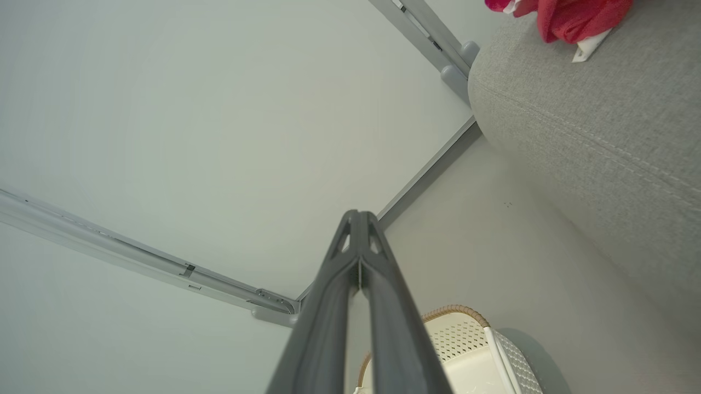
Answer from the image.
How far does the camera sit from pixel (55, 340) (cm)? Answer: I'd say 54.3 centimeters.
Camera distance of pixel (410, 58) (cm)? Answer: Looks like 64.3 centimeters.
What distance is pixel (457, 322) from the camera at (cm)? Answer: Roughly 43.7 centimeters from the viewpoint.
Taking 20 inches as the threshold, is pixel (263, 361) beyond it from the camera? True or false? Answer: True.
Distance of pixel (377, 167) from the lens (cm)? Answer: Approximately 78.9 centimeters.
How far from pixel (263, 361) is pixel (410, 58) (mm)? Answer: Roughly 940 millimeters in a straight line.
